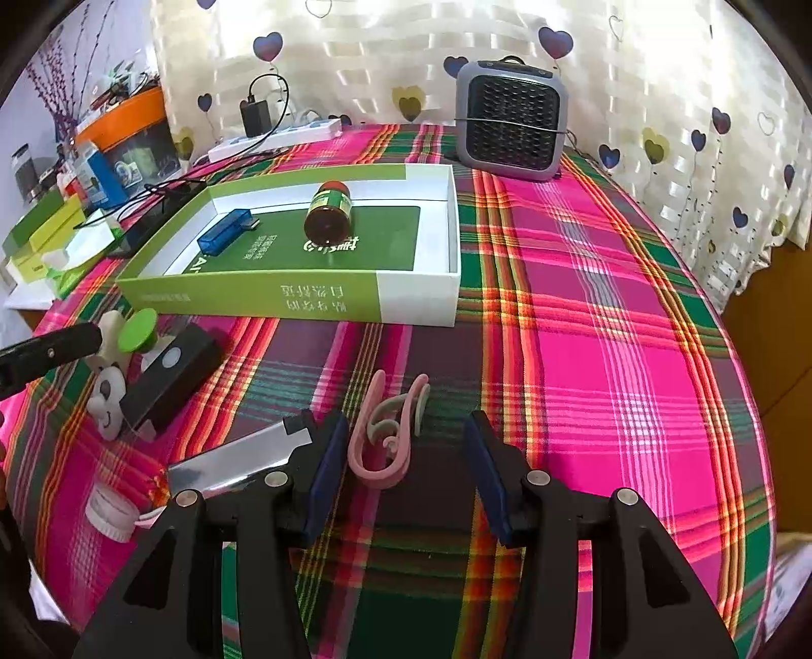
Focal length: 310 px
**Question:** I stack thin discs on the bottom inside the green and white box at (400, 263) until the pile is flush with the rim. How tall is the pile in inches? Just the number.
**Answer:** 1.3

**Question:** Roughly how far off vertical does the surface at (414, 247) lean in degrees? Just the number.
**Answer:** 90

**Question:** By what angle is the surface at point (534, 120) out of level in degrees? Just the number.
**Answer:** 80

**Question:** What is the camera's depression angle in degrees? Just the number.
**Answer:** 49

